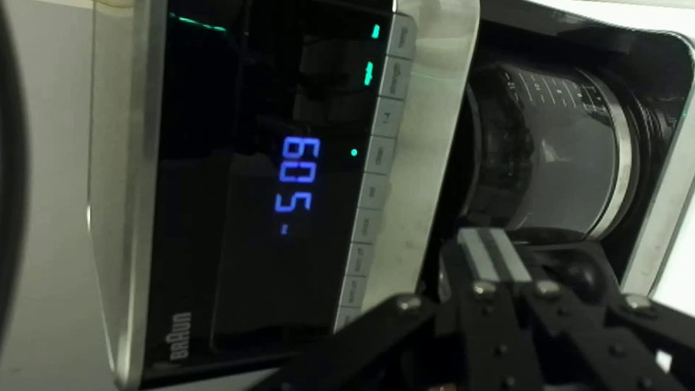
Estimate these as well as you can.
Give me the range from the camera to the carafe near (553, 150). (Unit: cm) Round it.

30cm

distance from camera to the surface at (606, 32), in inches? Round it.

13in

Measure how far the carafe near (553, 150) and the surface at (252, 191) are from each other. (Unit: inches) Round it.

7in

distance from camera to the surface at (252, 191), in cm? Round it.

20cm

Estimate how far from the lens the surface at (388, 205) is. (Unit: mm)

229mm

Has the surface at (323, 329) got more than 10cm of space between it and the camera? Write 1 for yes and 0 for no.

1

